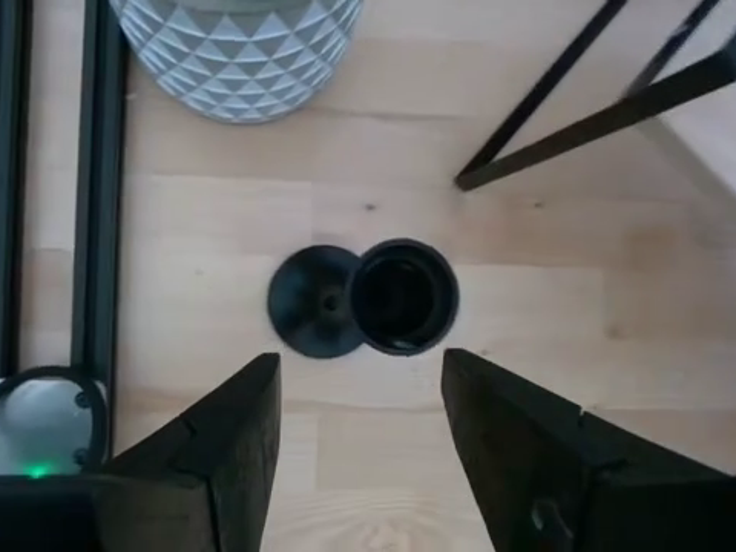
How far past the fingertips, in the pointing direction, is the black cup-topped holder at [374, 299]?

1.7 inches along the approach axis.

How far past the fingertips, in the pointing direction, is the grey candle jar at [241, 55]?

4.9 inches along the approach axis.

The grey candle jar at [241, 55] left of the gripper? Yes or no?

yes

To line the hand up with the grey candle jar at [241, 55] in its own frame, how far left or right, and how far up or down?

You'd move 1.6 inches left and 2.9 inches up.

